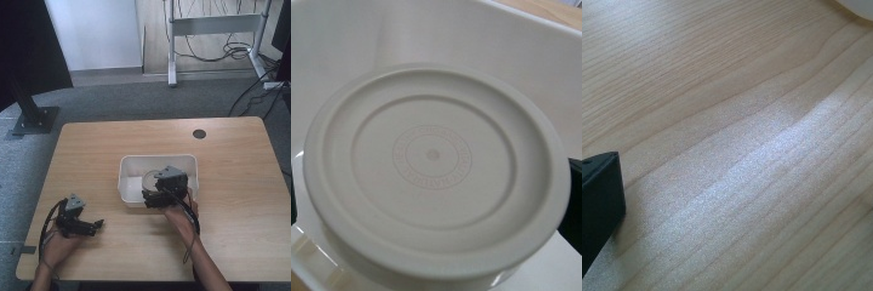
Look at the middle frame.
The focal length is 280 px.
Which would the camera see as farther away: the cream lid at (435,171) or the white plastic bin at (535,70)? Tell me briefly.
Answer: That's the white plastic bin.
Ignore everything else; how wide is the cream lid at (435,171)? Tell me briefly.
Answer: Close to 2.9 inches.
